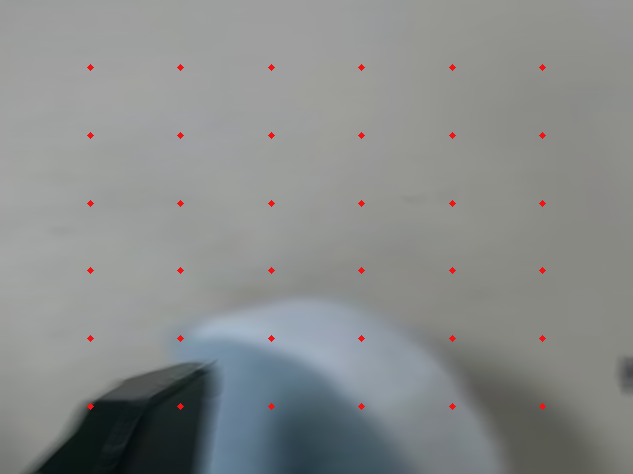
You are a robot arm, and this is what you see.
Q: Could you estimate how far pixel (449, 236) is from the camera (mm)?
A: Approx. 196mm
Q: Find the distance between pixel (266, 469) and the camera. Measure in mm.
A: Approx. 113mm
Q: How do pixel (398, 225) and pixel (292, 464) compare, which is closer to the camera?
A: Pixel (292, 464)
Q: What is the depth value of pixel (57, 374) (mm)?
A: Approx. 203mm
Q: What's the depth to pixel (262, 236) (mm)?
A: Approx. 212mm
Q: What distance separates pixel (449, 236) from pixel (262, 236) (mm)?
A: Approx. 56mm
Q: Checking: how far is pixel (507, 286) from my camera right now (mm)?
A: Approx. 182mm
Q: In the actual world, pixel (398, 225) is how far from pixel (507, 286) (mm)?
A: Approx. 37mm
